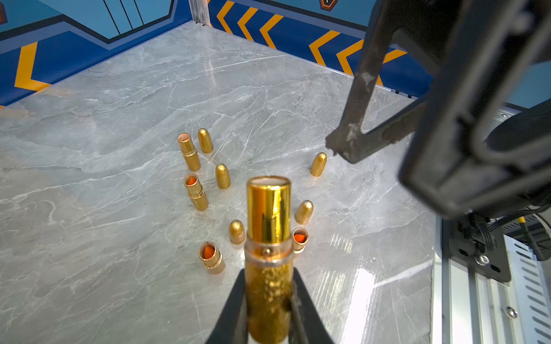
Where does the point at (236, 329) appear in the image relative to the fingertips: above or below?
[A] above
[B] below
[B] below
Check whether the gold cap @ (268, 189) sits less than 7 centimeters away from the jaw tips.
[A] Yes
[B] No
[A] Yes
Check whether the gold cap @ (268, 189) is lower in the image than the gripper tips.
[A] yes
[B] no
[B] no
